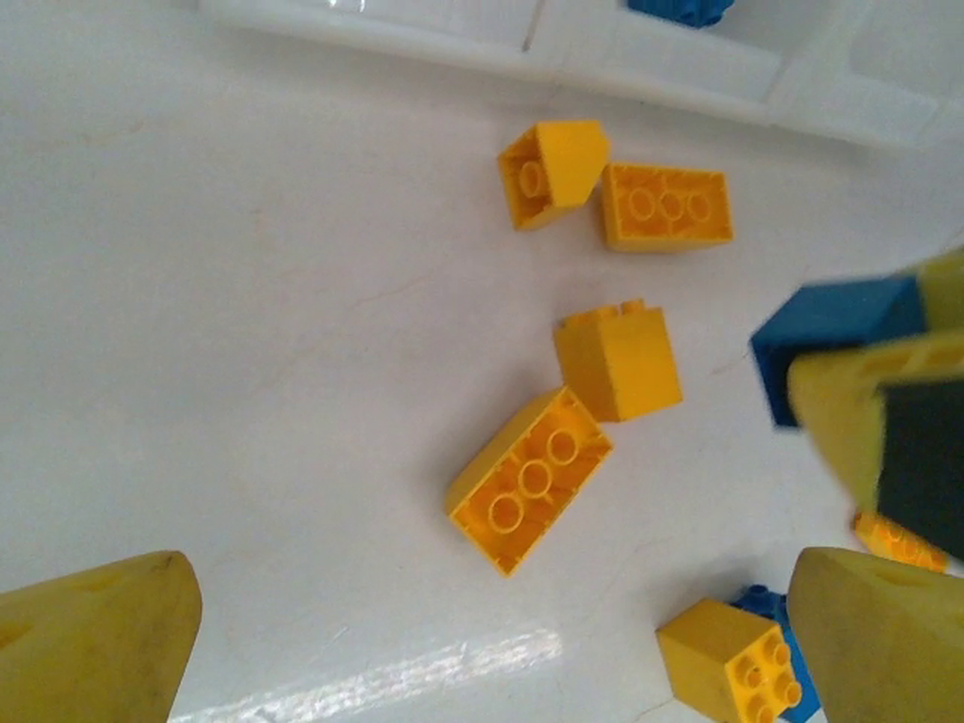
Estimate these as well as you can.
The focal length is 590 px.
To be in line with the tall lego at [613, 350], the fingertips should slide 1.8 inches to the right.
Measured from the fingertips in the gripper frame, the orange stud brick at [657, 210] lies 2.8 inches to the right, 0.9 inches up and 7.1 inches forward.
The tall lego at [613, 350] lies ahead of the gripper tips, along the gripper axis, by 5.0 inches.
